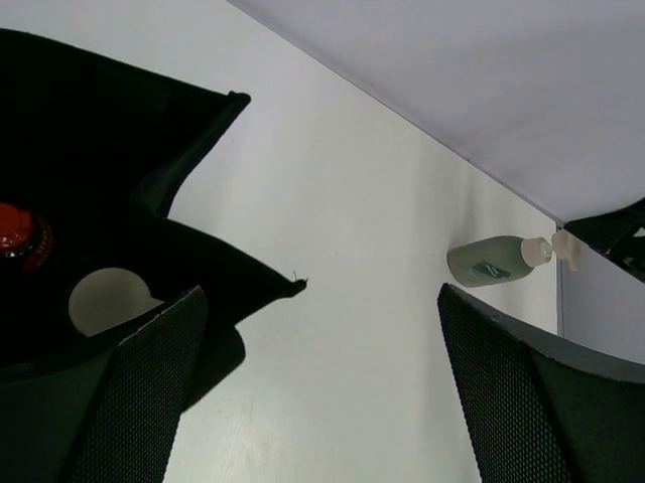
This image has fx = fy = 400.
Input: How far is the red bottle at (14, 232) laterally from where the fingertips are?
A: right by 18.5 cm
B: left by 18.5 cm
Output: B
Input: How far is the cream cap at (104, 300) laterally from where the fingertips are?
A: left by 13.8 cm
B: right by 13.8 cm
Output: A
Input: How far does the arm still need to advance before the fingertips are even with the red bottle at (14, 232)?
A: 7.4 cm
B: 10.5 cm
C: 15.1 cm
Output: A
